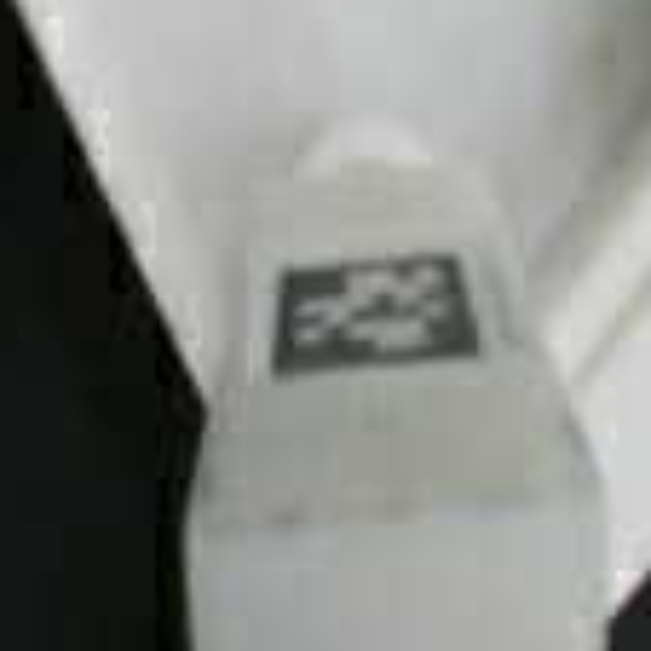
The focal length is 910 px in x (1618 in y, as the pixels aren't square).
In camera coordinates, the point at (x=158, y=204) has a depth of 14 cm.
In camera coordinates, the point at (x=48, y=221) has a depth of 17 cm.
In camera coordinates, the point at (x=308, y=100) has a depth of 17 cm.
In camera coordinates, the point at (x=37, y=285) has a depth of 17 cm.
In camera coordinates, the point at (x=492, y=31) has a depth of 17 cm.
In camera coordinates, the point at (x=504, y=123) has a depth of 17 cm.
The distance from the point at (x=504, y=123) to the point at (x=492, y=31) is 1 cm.
